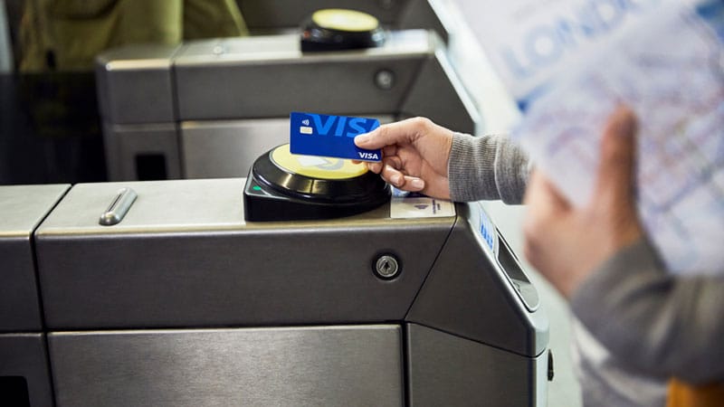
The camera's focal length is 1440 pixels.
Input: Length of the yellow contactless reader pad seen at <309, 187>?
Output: Around 0.13 metres, longest side.
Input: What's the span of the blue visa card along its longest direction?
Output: It's about 0.09 metres long.
